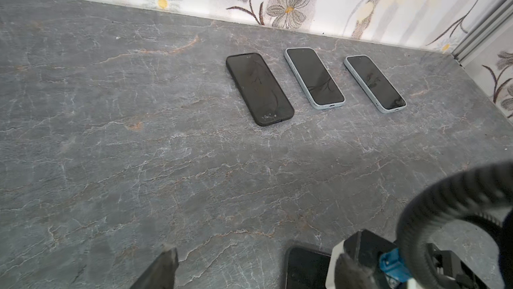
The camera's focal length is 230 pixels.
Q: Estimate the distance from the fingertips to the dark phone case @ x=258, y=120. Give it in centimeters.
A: Approx. 27.0 centimeters.
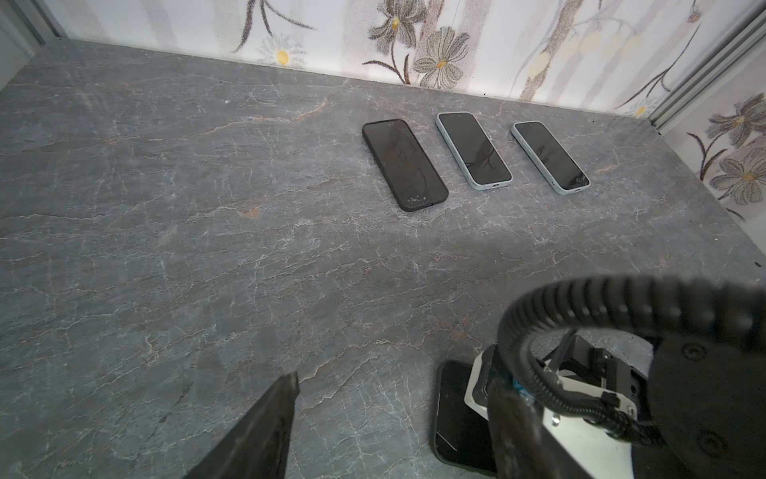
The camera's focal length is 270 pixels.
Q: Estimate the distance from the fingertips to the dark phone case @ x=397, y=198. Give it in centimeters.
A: Approx. 26.4 centimeters.
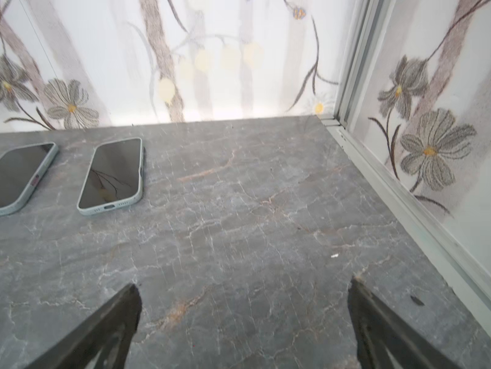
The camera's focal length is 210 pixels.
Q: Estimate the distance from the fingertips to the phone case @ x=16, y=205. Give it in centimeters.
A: Approx. 32.8 centimeters.
